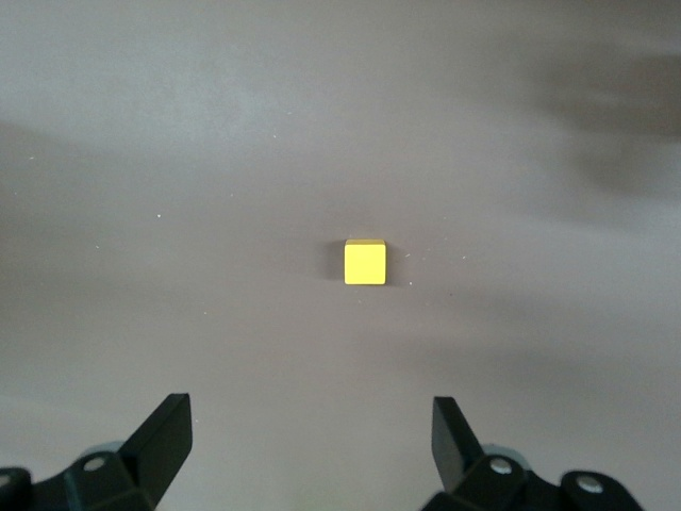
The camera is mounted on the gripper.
Up or down in image to aim the fingers at the yellow block ... Up.
the yellow block forward offset from the jaw tips along the approach axis ... 347 millimeters.
